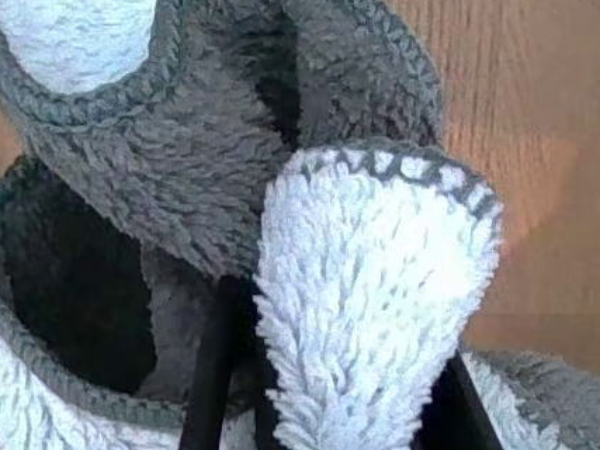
Estimate how far from the lens pixel [488, 92] is. Tell me briefly.
That's 18.1 inches.
Tell me the distance from the camera to pixel [537, 276]. Tell me briefly.
The depth is 19.5 inches.
What distance separates pixel [464, 113] from the camera? Tell me briefly.
About 18.2 inches from the camera.
What's the distance from my viewpoint to pixel [541, 290]? Tell me briefly.
I'd estimate 19.6 inches.
Work out how far pixel [482, 107] is from the camera's viewpoint. Tell me briefly.
That's 18.2 inches.
How far is pixel [488, 92] from pixel [464, 113]? Tell me briefly.
About 0.6 inches.
How far off is pixel [482, 107] from pixel [541, 290]? Tell me briefly.
Roughly 4.2 inches.
